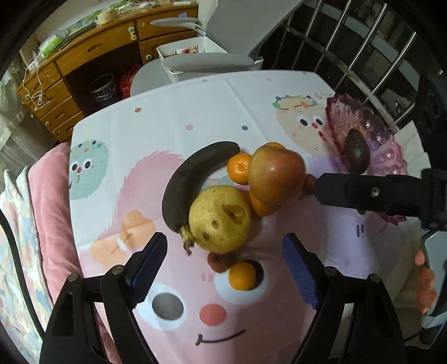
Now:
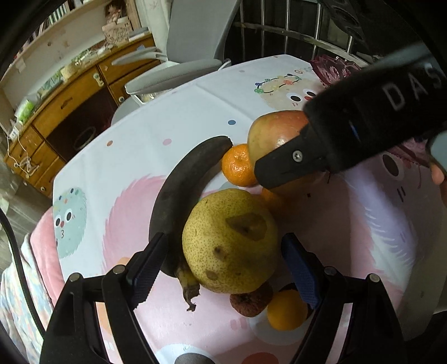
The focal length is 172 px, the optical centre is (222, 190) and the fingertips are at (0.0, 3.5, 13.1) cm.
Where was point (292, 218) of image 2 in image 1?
[263, 216]
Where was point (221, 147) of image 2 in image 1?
[231, 151]
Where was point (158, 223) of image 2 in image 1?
[172, 192]
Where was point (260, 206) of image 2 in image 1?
[245, 202]
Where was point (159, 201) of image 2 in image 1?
[176, 176]
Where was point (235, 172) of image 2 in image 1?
[236, 173]
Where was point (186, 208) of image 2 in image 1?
[194, 187]
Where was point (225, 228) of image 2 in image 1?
[221, 210]
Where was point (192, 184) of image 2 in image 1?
[203, 170]
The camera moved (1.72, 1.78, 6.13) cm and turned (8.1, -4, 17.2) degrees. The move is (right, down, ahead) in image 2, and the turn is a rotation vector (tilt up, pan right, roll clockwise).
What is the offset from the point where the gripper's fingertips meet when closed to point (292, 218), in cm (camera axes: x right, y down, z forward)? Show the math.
Match in image 1: (263, 216)
Lens distortion: small
Corrected for the turn = (263, 216) rotated by (-8.1, 4, -17.2) degrees = (287, 226)
Parallax in y = 226 - 218 = 8 px, too small to triangulate
Estimated depth ~ 15.3 cm
Right of the camera ~ 6.6 cm
Down from the camera ~ 2.7 cm
Offset = (right, down, depth) - fingertips = (6.6, 2.7, 15.3) - (0.0, 3.5, 13.1) = (6.6, -0.8, 2.2) cm
Between the fingers? no
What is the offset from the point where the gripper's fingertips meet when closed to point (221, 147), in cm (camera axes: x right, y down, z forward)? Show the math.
Match in image 1: (231, 151)
Lens distortion: small
Corrected for the turn = (231, 151) rotated by (-8.1, 4, -17.2) degrees = (234, 173)
Parallax in y = 173 - 147 = 26 px
Pixels from centre = 173 - 190 = -17 px
Depth = (focal length * move down - pixels from centre * move ahead) / parallax = (172 * 1.78 - (-17) * 6.13) / 26 = (306.16 - (-104.21)) / 26 = 410.37 / 26 = 15.8 cm
Right of the camera = (x - centre x) * depth / focal length = (221 - 222) * 15.8 / 172 = -0.1 cm
Down from the camera = (y - centre y) * depth / focal length = (147 - 190) * 15.8 / 172 = -3.9 cm
Offset = (right, down, depth) - fingertips = (-0.1, -3.9, 15.8) - (0.0, 3.5, 13.1) = (-0.1, -7.4, 2.7) cm
Between the fingers? no
